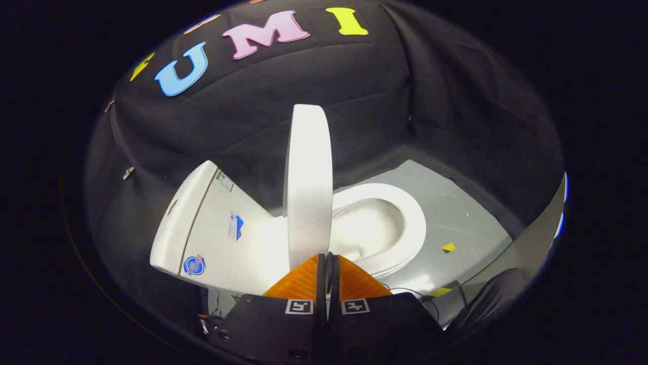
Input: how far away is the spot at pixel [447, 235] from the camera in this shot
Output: 61.1 cm
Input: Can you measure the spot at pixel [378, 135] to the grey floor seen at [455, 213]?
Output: 67.7 cm
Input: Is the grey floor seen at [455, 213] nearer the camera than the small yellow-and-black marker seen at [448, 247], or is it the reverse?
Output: the small yellow-and-black marker
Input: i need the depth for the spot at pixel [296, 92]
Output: 62.3 cm
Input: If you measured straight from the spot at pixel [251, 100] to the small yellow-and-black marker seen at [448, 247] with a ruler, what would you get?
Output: 117.9 cm
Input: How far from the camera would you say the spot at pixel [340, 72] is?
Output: 58.9 cm
